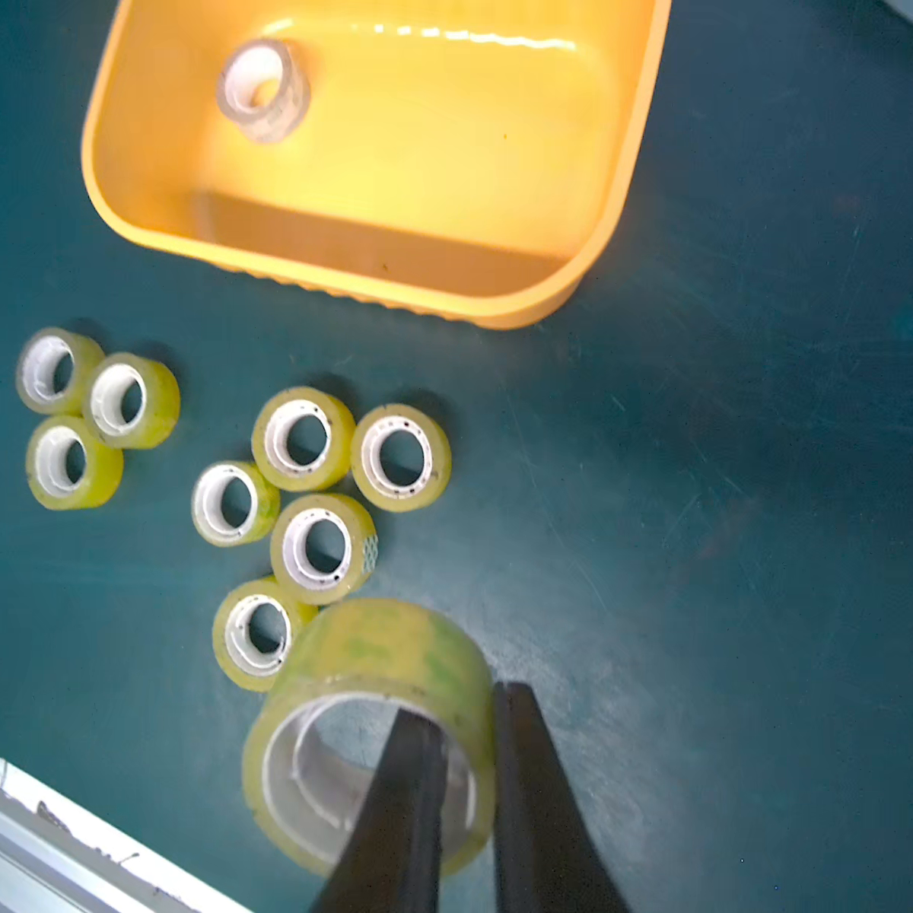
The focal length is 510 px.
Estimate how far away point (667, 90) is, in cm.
24.6
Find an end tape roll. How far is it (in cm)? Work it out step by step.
Pixel: (58, 492)
Opposite edges: (26, 462), (122, 462)
Apparent size = 122 − 26 = 96 px
True size ≈ 5.1 cm
Distance = focal length × true size / apparent size = 510 × 5.1 / 96 = 27.1 cm
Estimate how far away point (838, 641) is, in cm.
21.3
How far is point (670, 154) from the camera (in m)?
0.243
